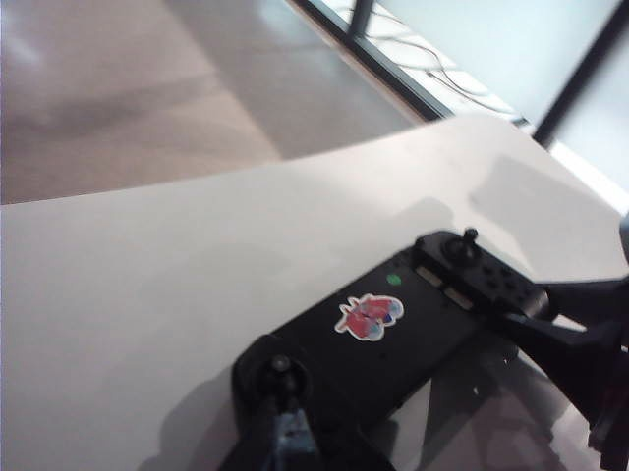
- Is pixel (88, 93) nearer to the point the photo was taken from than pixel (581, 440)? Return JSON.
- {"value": false}
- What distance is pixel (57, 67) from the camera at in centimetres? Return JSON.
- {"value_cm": 158}
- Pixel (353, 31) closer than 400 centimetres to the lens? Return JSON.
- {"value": true}
